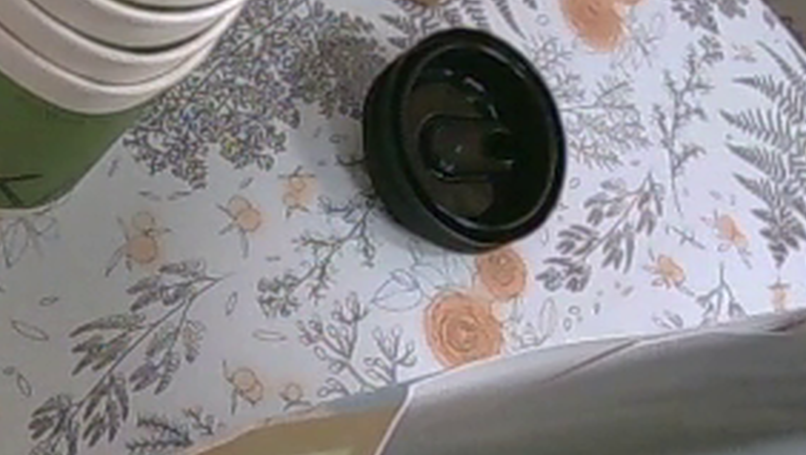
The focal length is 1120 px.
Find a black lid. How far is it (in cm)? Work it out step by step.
Location: (461, 121)
Edges: (415, 47), (511, 239)
Apparent span = √((511 − 415)² + (239 − 47)²) = 215 px
Real span ≈ 8.6 cm
Depth = focal length × real span / apparent span = 1120 × 8.6 / 215 = 44.8 cm
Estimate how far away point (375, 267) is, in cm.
45.5
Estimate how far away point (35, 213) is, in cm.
39.2
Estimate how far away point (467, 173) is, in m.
0.466
